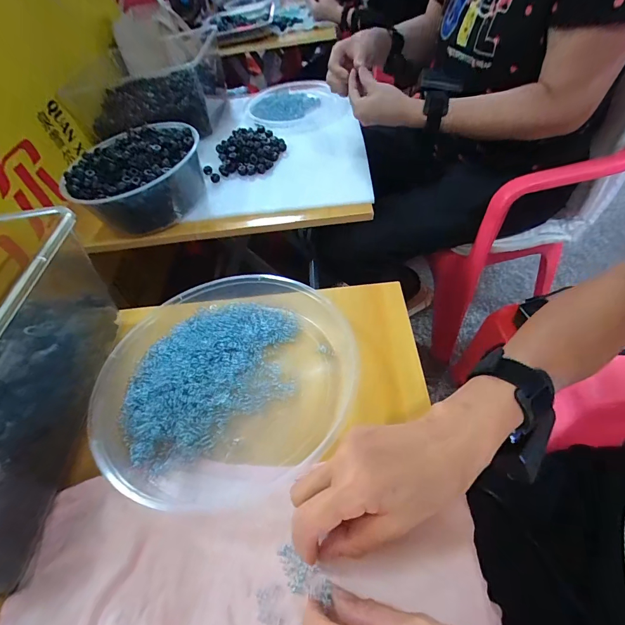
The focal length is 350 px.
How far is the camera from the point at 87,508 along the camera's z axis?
286mm

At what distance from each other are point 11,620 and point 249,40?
1530mm

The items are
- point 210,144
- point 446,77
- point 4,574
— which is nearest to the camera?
point 4,574

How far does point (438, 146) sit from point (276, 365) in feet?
1.682

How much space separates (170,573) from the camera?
255 millimetres

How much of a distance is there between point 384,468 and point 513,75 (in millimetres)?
622

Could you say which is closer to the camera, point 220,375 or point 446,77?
point 220,375

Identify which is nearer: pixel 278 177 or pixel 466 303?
pixel 278 177

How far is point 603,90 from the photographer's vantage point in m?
0.479

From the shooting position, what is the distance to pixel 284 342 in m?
0.370

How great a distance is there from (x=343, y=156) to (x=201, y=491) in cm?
61.1

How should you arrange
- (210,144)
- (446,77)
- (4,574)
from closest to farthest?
1. (4,574)
2. (446,77)
3. (210,144)

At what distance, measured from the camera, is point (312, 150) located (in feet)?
2.286

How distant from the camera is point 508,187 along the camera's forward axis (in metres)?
0.565

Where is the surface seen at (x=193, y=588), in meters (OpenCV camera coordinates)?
(-0.084, 0.195, 0.250)

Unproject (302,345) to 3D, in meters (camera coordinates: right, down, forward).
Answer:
(-0.011, 0.034, 0.366)

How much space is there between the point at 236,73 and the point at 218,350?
1214 mm

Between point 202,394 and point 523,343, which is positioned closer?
point 523,343

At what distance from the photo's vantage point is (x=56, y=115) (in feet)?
2.270

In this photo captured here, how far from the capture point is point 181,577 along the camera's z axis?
0.254m

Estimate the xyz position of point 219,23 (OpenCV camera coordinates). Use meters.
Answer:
(-0.325, -1.014, 1.241)

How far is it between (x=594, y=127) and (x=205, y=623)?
2.612ft

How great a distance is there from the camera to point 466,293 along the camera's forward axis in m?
0.778
